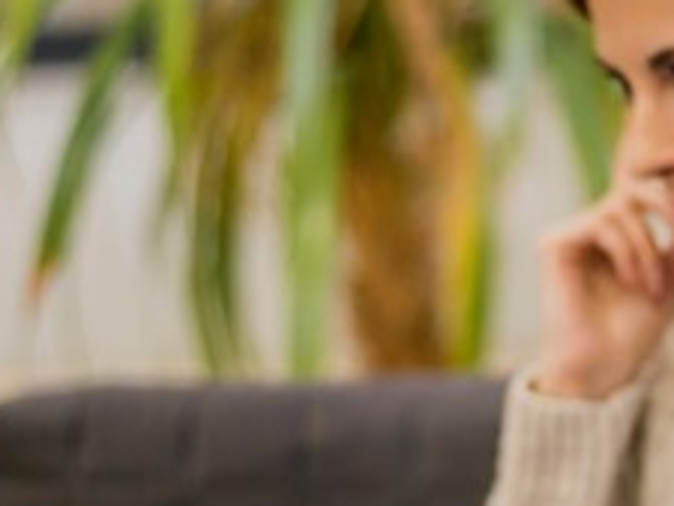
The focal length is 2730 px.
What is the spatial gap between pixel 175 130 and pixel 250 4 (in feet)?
0.78

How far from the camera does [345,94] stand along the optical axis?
8.72 ft

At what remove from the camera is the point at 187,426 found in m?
1.81

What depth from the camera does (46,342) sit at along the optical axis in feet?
14.1

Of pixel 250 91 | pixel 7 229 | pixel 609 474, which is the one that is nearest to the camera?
pixel 609 474

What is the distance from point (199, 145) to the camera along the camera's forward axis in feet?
8.89

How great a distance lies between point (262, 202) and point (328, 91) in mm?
281

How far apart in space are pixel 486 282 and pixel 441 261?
18 cm

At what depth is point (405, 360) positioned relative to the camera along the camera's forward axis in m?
2.69

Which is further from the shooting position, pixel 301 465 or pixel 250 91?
pixel 250 91

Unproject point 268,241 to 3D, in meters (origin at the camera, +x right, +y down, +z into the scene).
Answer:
(-0.11, -0.02, 4.26)

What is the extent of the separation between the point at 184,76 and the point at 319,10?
15 cm

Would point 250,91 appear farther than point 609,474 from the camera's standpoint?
Yes

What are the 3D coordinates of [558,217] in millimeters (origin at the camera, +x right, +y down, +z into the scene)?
(349, -57, 4293)

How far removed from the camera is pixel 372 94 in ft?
8.72

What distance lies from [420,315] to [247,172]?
222mm

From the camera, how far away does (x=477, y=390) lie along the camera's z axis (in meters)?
1.82

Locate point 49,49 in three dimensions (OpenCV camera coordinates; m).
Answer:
(-0.45, -0.32, 4.36)

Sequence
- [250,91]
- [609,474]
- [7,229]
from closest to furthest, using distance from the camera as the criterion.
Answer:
[609,474] < [250,91] < [7,229]

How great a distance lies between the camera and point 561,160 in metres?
4.25

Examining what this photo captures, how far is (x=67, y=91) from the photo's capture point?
4.35 meters

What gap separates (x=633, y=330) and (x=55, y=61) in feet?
9.28
